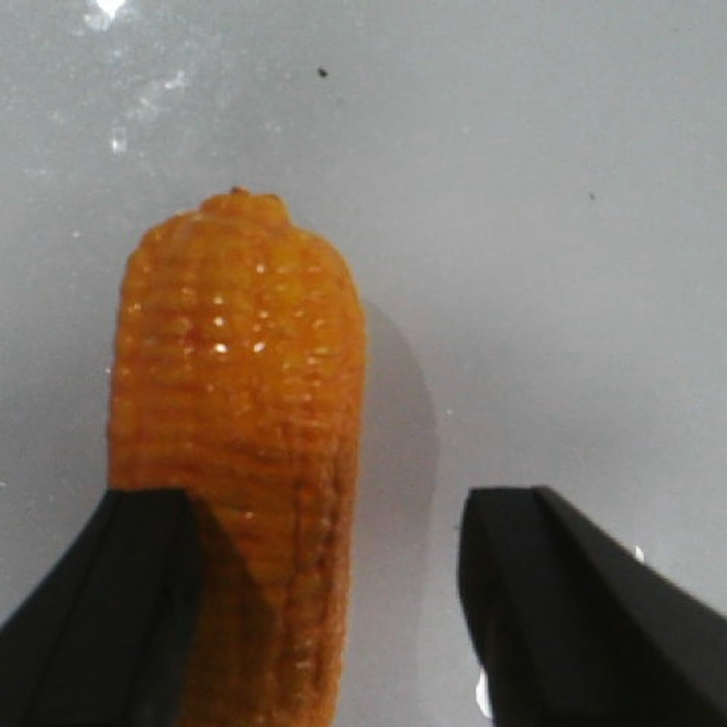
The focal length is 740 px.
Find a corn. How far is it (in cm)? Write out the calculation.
Pixel: (237, 374)
Opposite edges: (109, 451), (357, 467)
Apparent size = sqrt((357 - 109)^2 + (467 - 451)^2) = 249 px
Actual size ≈ 4.2 cm
Distance = focal length * actual size / apparent size = 740 * 4.2 / 249 = 12.5 cm
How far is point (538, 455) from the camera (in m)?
0.161
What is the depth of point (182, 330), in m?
0.123
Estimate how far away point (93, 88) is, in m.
0.171
